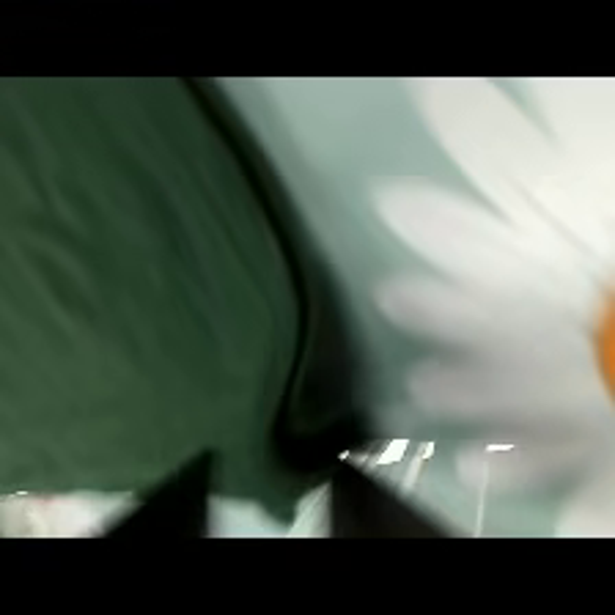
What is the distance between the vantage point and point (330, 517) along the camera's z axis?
0.17 m

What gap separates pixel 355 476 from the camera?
0.17 m

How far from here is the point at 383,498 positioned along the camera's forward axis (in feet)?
0.50

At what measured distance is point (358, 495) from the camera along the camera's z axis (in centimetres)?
15.4
